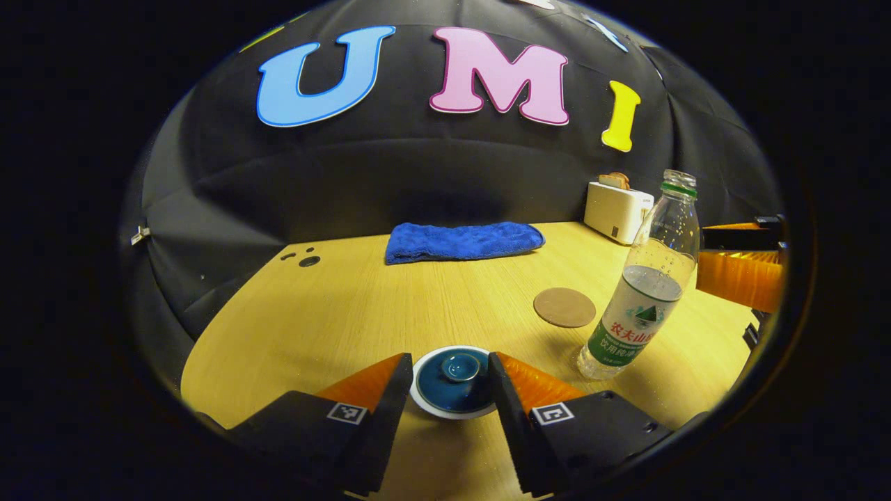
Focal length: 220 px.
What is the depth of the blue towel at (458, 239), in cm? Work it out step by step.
True size ≈ 32.2 cm
Edges: (387, 244), (542, 235)
Apparent size = √((542 − 387)² + (244 − 235)²) = 155 px
Distance = focal length × true size ÷ apparent size = 220 × 32.2 ÷ 155 = 45.7 cm
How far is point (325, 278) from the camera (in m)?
0.381
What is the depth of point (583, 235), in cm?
52.2
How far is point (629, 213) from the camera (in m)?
0.402
